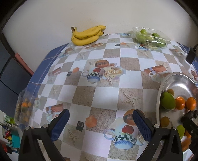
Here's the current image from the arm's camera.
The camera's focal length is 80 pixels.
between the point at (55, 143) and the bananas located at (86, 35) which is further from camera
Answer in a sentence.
The bananas located at (86, 35) is farther.

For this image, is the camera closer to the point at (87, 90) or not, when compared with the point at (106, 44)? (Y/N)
Y

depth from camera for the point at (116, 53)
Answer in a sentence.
That's 0.272 meters.

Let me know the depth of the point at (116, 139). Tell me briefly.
Approximately 0.138 meters.

